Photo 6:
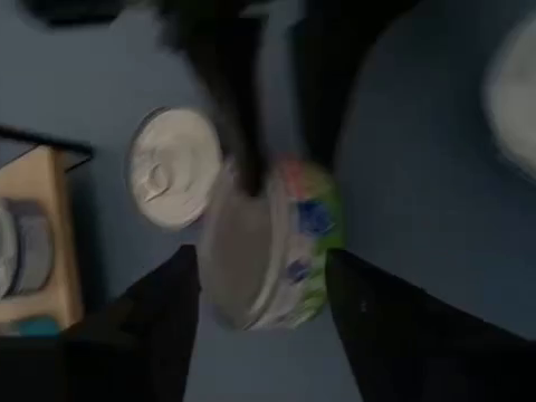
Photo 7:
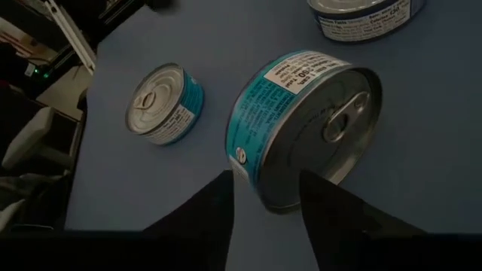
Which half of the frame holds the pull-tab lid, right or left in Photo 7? right
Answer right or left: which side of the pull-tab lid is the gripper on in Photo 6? right
